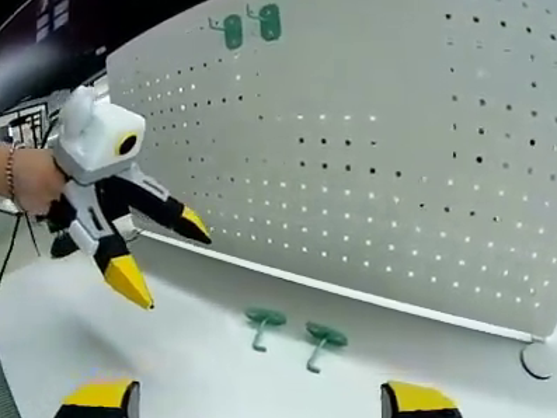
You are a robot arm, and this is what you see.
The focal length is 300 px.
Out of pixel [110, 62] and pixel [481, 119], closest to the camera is pixel [481, 119].
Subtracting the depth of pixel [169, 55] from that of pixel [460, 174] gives -5.3 inches.
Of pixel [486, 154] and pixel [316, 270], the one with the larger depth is pixel [316, 270].
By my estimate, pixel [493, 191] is 8.7 inches from the camera.
